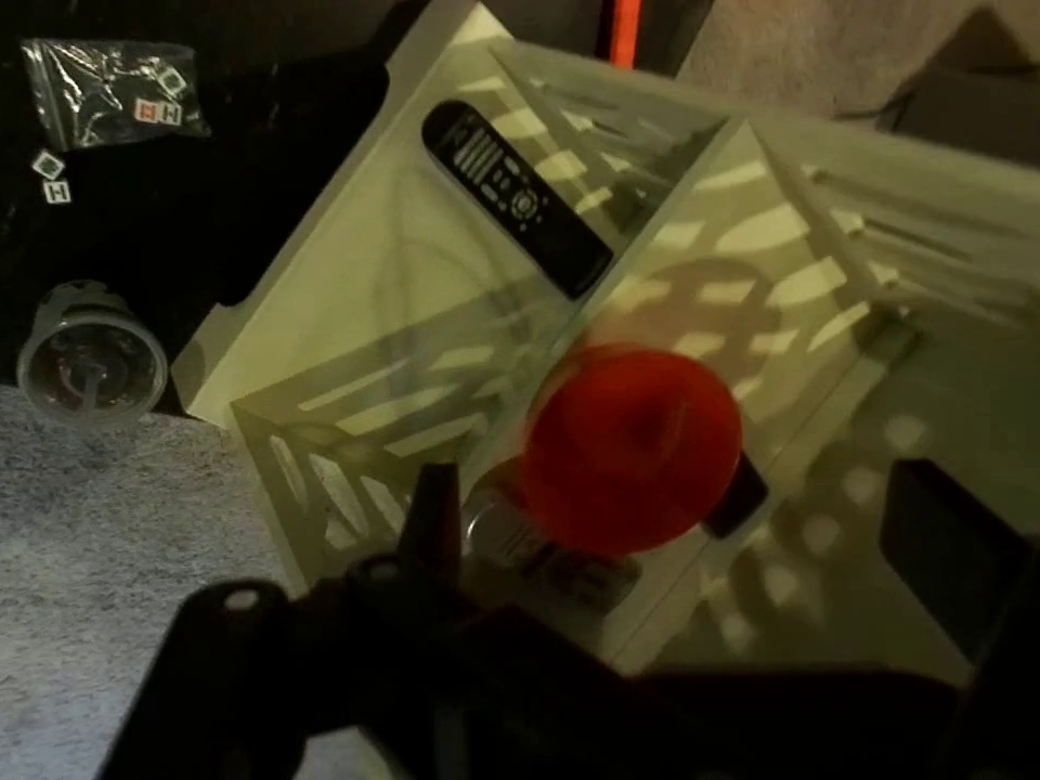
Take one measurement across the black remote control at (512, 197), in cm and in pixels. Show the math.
True span ≈ 5.2 cm
Endpoints: (492, 217), (536, 175)
Span in pixels = sqrt((536 - 492)^2 + (217 - 175)^2) = 61 px
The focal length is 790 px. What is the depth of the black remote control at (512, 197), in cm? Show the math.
Distance = focal length * true span / span in pixels = 790 * 5.2 / 61 = 67.3 cm
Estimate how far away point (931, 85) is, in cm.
151.6
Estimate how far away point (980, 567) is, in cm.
12.8
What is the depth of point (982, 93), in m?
1.417
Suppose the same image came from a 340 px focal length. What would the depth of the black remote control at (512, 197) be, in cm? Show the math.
Distance = focal length * true span / span in pixels = 340 * 5.2 / 61 = 29.0 cm
